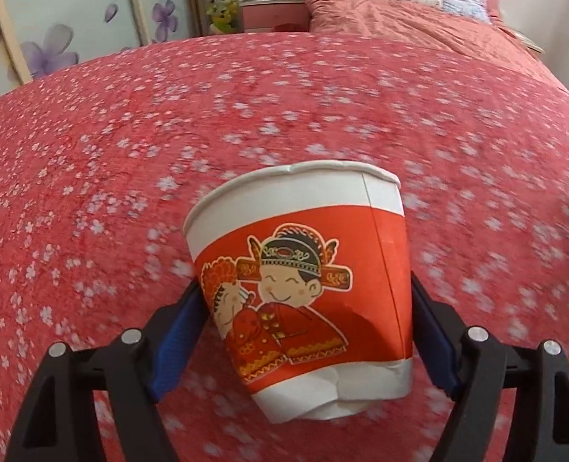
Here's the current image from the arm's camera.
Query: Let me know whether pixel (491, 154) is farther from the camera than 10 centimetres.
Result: yes
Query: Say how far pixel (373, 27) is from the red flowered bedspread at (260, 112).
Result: It's about 113.9 centimetres.
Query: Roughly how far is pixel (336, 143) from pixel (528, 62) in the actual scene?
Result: 169.6 centimetres
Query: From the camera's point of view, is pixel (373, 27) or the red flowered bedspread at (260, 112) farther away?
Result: The more distant is pixel (373, 27).
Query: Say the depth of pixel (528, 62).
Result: 90.8 centimetres from the camera.
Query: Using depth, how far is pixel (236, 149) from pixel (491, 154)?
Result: Just about 18.3 centimetres.
